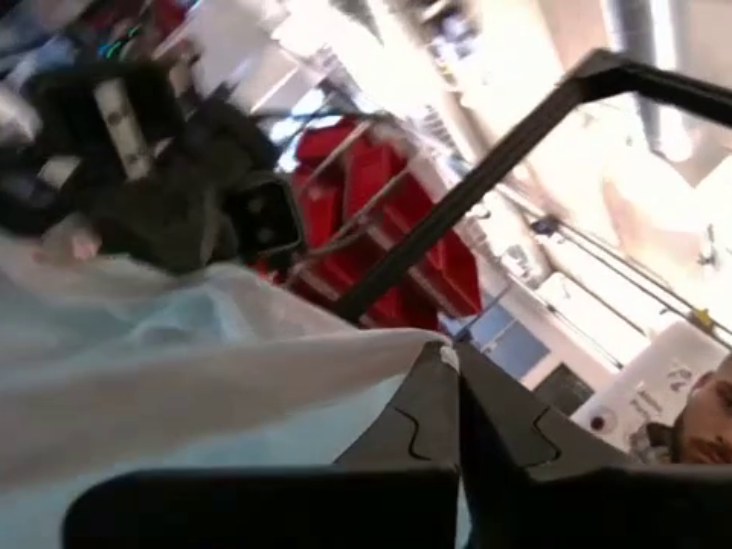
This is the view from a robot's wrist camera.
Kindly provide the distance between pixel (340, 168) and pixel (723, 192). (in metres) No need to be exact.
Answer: 1.96 metres
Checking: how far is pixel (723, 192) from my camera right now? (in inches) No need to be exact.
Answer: 94 inches
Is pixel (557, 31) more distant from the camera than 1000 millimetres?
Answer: Yes
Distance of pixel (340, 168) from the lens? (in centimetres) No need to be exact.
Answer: 232 centimetres
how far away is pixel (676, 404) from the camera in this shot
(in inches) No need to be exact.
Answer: 94 inches
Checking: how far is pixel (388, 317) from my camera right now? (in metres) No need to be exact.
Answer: 2.40 metres
